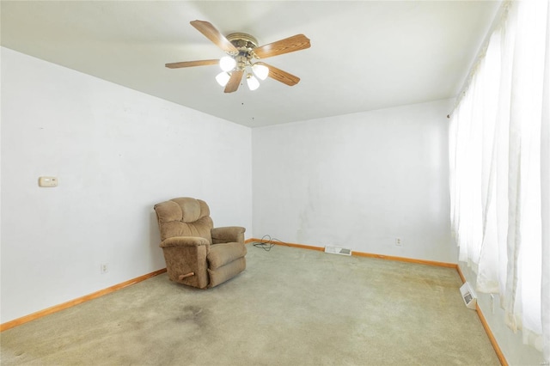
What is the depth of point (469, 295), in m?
2.466
